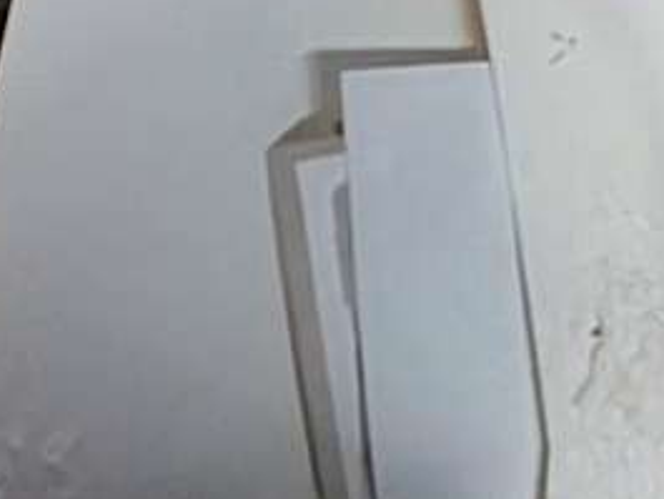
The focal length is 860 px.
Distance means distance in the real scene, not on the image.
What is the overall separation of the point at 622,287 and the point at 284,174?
5.3cm

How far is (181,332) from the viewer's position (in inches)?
3.58

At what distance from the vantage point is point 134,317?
8.9cm

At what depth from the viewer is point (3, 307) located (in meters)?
0.083

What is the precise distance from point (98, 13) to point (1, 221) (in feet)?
0.075

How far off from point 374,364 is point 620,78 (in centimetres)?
5.1

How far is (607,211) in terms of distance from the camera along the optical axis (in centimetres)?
11.2

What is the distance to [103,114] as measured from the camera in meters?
0.084

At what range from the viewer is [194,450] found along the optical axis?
3.68 inches

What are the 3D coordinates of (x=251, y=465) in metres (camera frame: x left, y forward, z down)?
(0.009, 0.096, 0.025)

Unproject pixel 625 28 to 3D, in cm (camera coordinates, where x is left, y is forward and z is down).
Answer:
(-3.9, 10.9, -3.0)

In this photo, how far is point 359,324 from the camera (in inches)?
3.87

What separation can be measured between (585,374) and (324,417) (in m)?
0.039

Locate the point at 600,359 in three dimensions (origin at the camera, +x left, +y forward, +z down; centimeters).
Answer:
(-3.7, 11.5, 1.6)

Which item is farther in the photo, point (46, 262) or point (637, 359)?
point (637, 359)

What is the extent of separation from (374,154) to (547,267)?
29 millimetres

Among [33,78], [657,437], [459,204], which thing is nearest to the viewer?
[33,78]

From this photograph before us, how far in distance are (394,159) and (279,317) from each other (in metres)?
0.022

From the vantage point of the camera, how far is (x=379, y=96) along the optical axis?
0.095 metres

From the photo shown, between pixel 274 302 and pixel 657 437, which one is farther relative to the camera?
pixel 657 437

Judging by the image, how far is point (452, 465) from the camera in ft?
0.351

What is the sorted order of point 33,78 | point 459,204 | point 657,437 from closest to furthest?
point 33,78 < point 459,204 < point 657,437

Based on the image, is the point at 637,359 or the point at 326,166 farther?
the point at 637,359
